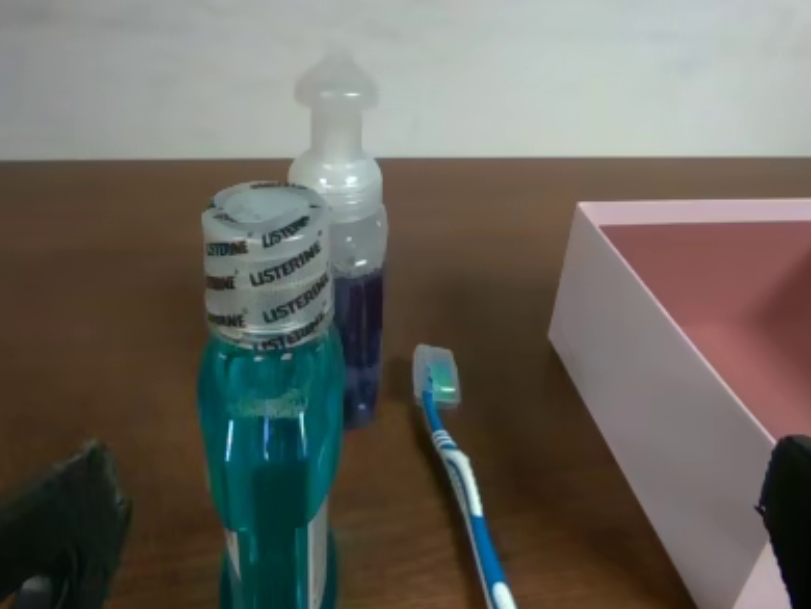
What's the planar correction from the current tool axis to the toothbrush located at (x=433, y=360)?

1.0 cm to the left, then 14.9 cm down.

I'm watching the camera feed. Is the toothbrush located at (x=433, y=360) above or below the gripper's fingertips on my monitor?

Above.

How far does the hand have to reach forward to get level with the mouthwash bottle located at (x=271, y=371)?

6.4 cm.

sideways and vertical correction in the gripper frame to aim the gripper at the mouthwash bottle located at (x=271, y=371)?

4.4 cm to the left, then 3.0 cm down.

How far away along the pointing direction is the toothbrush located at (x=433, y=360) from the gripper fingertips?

22.9 cm.

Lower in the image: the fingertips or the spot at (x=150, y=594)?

The spot at (x=150, y=594).

